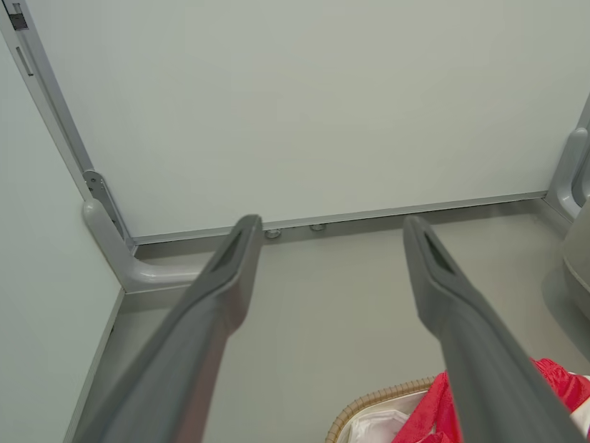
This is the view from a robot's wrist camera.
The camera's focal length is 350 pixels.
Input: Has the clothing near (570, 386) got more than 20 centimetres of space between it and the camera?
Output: Yes
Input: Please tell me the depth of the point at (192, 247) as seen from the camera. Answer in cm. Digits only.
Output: 80.7
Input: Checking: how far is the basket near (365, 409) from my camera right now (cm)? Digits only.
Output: 37.6
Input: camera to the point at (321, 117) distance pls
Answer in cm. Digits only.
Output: 61.3
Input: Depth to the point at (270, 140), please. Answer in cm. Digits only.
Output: 63.2
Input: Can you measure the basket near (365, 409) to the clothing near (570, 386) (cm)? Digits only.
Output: 22.2
